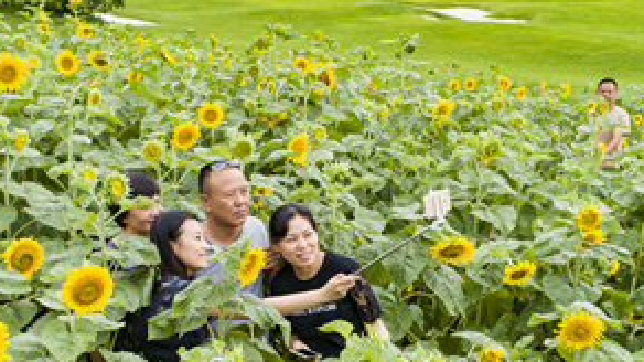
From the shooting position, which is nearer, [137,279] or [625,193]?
[137,279]

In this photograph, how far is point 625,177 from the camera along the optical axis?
14.7 ft

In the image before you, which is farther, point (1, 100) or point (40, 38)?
point (40, 38)

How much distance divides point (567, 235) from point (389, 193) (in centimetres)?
171

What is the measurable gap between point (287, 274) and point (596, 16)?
30400mm

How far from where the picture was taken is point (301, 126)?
492cm

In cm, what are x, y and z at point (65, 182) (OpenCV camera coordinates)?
(-130, 1, 394)

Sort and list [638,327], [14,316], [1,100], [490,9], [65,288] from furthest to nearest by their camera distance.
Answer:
[490,9] → [1,100] → [638,327] → [14,316] → [65,288]

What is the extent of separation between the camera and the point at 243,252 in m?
2.37

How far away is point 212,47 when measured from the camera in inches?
326

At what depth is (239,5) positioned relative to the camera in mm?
38675

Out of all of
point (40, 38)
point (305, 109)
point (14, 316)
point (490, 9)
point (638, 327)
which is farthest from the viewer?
point (490, 9)

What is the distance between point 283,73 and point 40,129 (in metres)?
2.39

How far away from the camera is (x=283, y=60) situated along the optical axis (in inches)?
274

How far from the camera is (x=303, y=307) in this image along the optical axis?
327 cm

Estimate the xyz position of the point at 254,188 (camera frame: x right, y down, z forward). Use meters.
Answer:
(-0.36, 0.05, 4.14)

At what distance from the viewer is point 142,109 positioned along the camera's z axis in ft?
17.2

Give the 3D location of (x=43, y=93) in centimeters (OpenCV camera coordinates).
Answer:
(-159, -49, 447)

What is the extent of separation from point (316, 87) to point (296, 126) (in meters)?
0.29

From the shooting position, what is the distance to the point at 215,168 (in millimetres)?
3585

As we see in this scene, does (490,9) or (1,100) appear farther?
(490,9)

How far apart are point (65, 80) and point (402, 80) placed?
3103 millimetres

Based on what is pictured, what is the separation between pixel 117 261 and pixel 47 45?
4.27 meters
